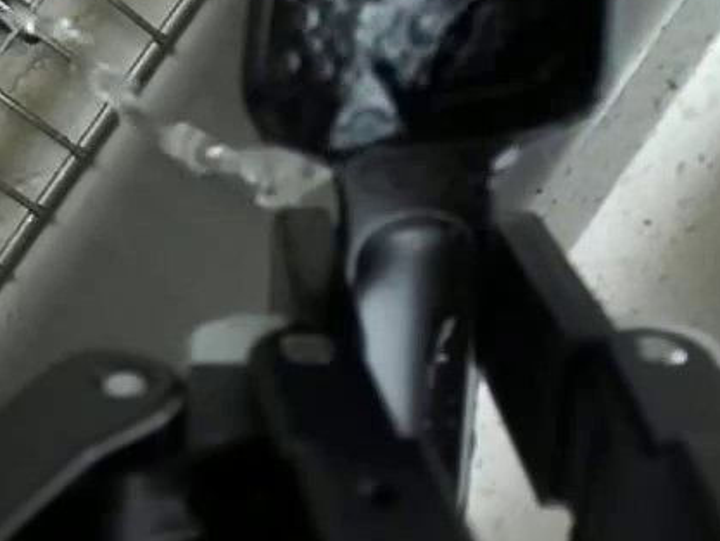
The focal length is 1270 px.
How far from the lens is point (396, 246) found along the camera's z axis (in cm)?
15.7

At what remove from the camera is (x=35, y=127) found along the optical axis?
0.47 m

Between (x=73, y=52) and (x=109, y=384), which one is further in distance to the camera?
(x=73, y=52)

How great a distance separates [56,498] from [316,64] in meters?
0.07

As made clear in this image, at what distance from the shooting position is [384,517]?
9.7 cm

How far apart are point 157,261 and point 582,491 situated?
0.33m

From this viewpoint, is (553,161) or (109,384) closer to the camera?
(109,384)

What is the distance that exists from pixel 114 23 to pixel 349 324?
0.37 m

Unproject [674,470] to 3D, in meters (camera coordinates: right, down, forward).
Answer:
(0.025, 0.016, 0.108)

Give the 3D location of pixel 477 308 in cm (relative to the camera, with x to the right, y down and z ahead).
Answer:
(1.5, 0.5, 16.8)

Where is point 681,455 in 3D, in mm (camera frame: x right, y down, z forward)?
(25, 15, 109)

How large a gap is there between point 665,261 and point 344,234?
0.20 m

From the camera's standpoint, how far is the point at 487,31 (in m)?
0.15

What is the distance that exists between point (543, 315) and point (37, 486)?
0.211ft

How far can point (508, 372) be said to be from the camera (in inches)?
6.23

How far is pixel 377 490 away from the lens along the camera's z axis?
3.94 inches

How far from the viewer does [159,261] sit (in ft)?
1.49

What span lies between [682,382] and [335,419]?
0.118 feet

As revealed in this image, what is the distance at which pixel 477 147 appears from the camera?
0.511ft

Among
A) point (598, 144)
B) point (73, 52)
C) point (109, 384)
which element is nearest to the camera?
point (109, 384)

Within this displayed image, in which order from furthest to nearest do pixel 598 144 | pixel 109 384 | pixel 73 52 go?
1. pixel 73 52
2. pixel 598 144
3. pixel 109 384

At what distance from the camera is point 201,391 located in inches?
5.03
